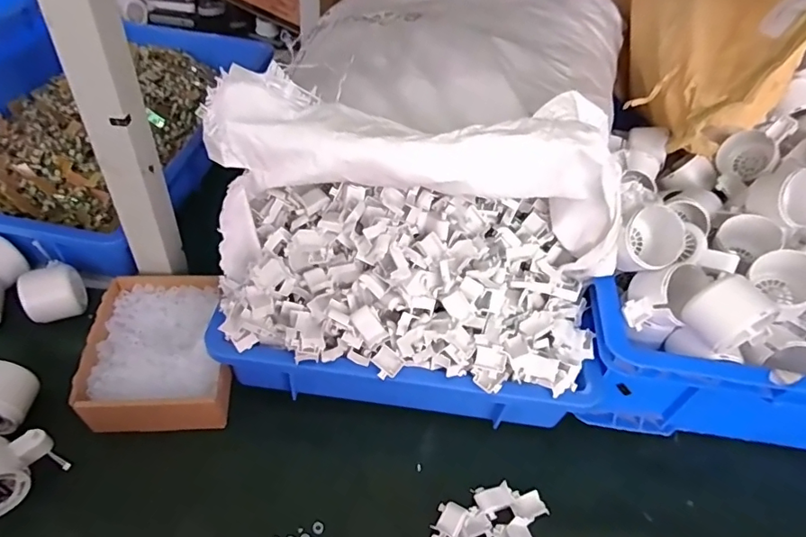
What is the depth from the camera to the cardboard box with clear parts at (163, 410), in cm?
53.3
